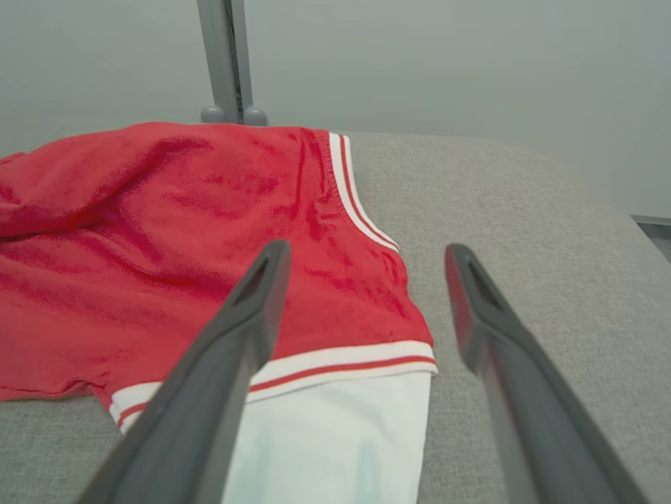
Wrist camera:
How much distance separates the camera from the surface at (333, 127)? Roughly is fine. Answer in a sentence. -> The surface at (333, 127) sits about 28 in away.
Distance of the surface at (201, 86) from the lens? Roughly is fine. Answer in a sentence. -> I'd estimate 26 in.
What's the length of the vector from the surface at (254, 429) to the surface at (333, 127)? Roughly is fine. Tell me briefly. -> Estimated: 24 in.
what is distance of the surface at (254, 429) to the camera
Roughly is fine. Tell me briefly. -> 7 in from the camera.
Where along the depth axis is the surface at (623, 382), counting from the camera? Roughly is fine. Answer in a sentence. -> It's roughly 9 in from the lens.
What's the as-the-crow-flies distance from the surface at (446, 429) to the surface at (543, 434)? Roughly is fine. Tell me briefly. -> Around 6 in.
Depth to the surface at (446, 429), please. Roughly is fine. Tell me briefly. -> Close to 8 in.
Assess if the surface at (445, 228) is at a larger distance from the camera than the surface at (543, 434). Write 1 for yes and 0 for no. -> 1
